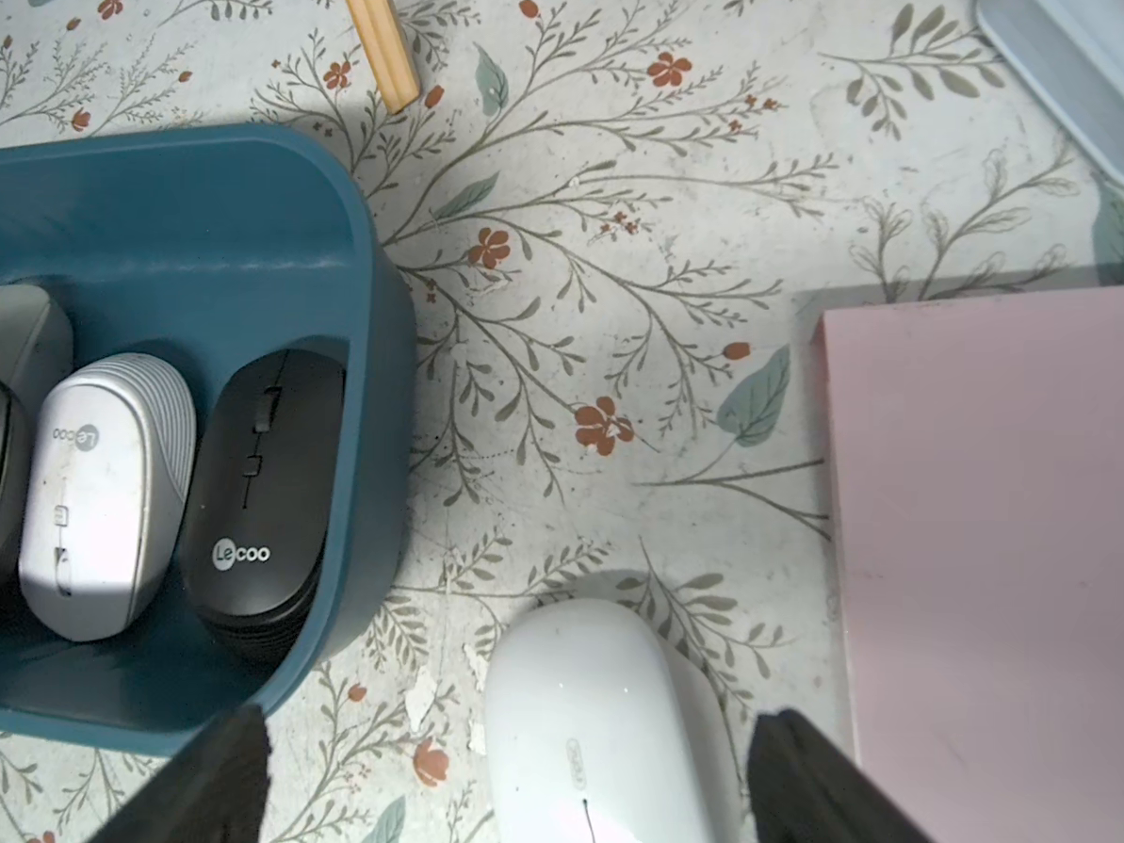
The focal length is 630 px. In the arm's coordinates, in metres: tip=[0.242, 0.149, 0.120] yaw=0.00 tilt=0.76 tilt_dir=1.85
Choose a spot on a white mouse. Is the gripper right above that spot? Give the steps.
White mouse: at (613, 779)
Going straight down, the gripper lands at: (596, 661)
Error right in the picture ≈ 0.005 m
Error up in the picture ≈ -0.025 m
Picture right, in the arm's axes = (cos(yaw), sin(yaw)) = (cos(0.00), sin(0.00)) = (1.000, 0.000)
Picture up, in the arm's axes = (-sin(yaw), cos(yaw)) = (0.000, 1.000)
Move = error right × picture right + error up × picture up = 0.005 × (1.000, 0.000) + (-0.025) × (0.000, 1.000) = (0.005, -0.025) m
Goal = tip + move = (0.242, 0.149) + (0.005, -0.025) = (0.247, 0.124) m
Distance to move = √(0.005² + (-0.025)²) = 0.025 m
Lined up (within 0.02 m)? 0.025 ≥ 0.02, so no
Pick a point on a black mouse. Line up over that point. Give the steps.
Black mouse: at (262, 480)
Going straight down, the gripper lands at: (596, 661)
Error right in the picture ≈ -0.106 m
Error up in the picture ≈ 0.048 m
Picture right, in the arm's axes = (cos(yaw), sin(yaw)) = (cos(0.00), sin(0.00)) = (1.000, 0.000)
Picture up, in the arm's axes = (-sin(yaw), cos(yaw)) = (0.000, 1.000)
Move = error right × picture right + error up × picture up = -0.106 × (1.000, 0.000) + 0.048 × (0.000, 1.000) = (-0.106, 0.048) m
Goal = tip + move = (0.242, 0.149) + (-0.106, 0.048) = (0.136, 0.197) m
Distance to move = √((-0.106)² + 0.048²) = 0.116 m
Already lined up (within 0.02 m)? 0.116 ≥ 0.02, so no
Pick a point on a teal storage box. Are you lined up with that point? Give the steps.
Teal storage box: at (199, 241)
Going straight down, the gripper lands at: (596, 661)
Error right in the picture ≈ -0.158 m
Error up in the picture ≈ 0.141 m
Picture right, in the arm's axes = (cos(yaw), sin(yaw)) = (cos(0.00), sin(0.00)) = (1.000, 0.000)
Picture up, in the arm's axes = (-sin(yaw), cos(yaw)) = (0.000, 1.000)
Move = error right × picture right + error up × picture up = -0.158 × (1.000, 0.000) + 0.141 × (0.000, 1.000) = (-0.158, 0.141) m
Goal = tip + move = (0.242, 0.149) + (-0.158, 0.141) = (0.084, 0.290) m
Distance to move = √((-0.158)² + 0.141²) = 0.212 m
Lined up (within 0.02 m)? 0.212 ≥ 0.02, so no
